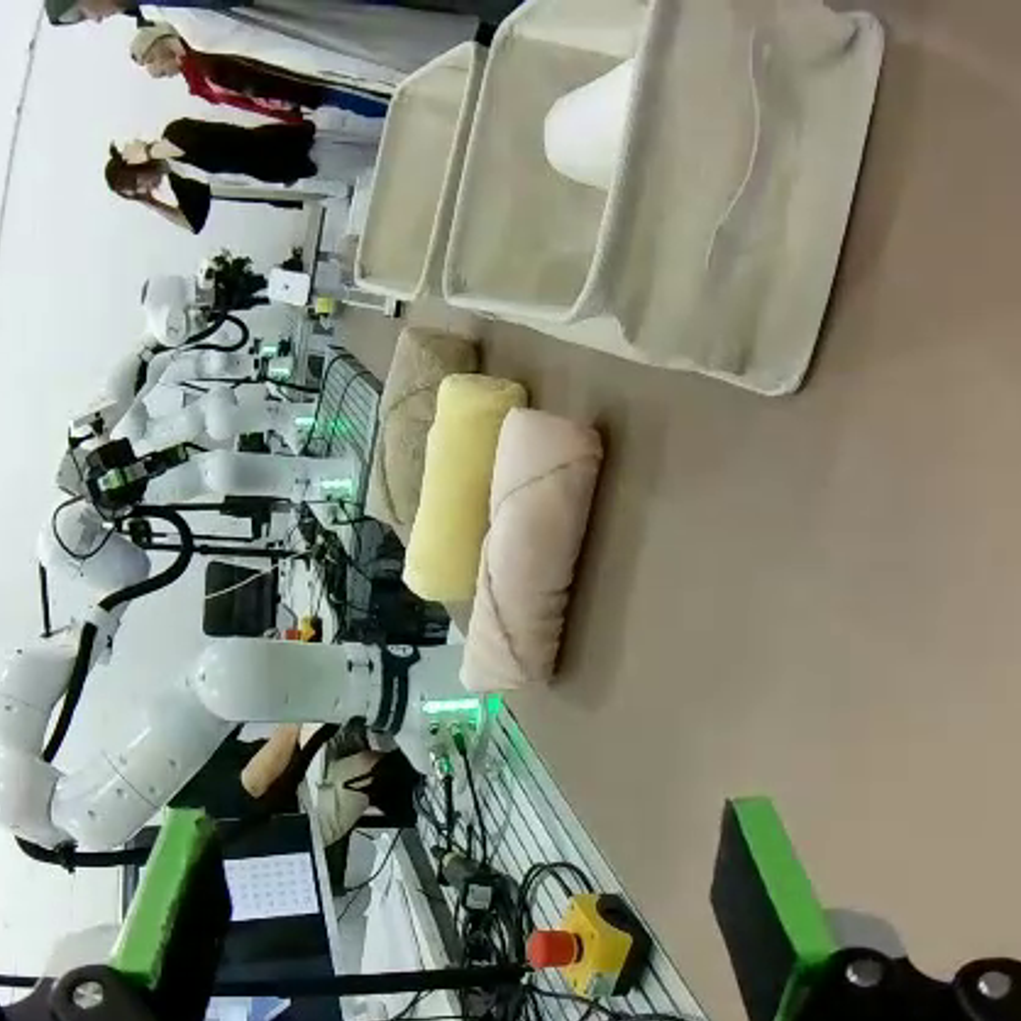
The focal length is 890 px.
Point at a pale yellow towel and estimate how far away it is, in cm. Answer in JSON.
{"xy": [470, 404], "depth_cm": 76.0}
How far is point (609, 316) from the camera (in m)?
0.389
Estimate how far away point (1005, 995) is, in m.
0.083
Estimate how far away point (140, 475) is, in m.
1.132
